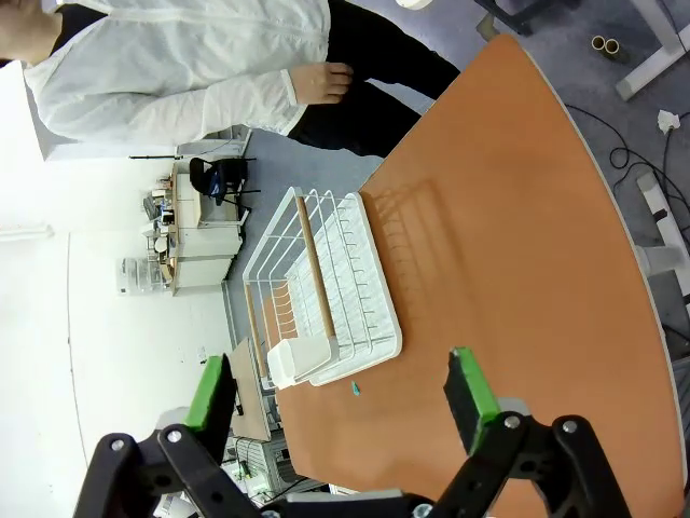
**Does the surface at [50, 169] appear closer to the camera than the surface at [159, 281] in this picture? Write 1 for yes and 0 for no.**
1

**depth check: the surface at [527, 261] vs the surface at [421, 396], which is farther**
The surface at [421, 396]

**How far is the surface at [538, 335] from me, looking through this camera? Round it.**
Approximately 16 inches

**Is the surface at [648, 218] nearer to the point the photo was taken from than the surface at [355, 173]? Write 1 for yes and 0 for no.**
1

**What is the direct line distance between the surface at [538, 335] and the surface at [355, 173]? Round it.**
Approximately 81 inches

**What's the distance between the surface at [159, 281] and the surface at [648, 218]? Round it.**
Approximately 208 inches

